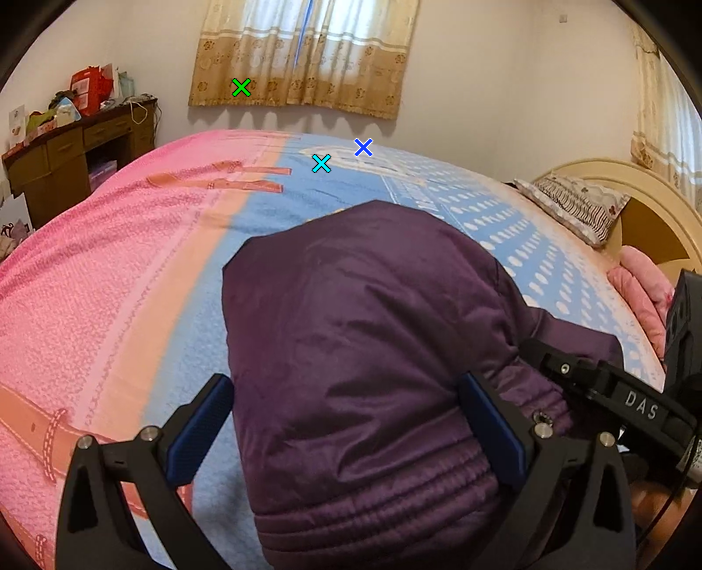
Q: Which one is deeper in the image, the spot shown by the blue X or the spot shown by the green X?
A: The spot shown by the green X
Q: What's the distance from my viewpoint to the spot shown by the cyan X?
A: About 58.2 centimeters
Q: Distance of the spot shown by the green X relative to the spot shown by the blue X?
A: About 115.4 centimeters
